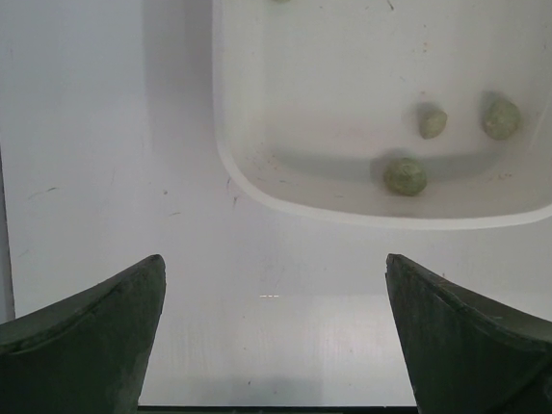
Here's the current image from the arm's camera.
closer to viewer the surface at (258,356) vs the surface at (408,220) ... The surface at (408,220)
3D distance between the surface at (422,167) and the surface at (408,220) ... 77 mm
the surface at (280,375) range from camera ... 360 mm
the surface at (298,393) depth from viewpoint ... 360 mm
camera range to the surface at (422,167) ... 321 mm
camera proximity the surface at (542,295) vs the surface at (540,345) ... The surface at (540,345)
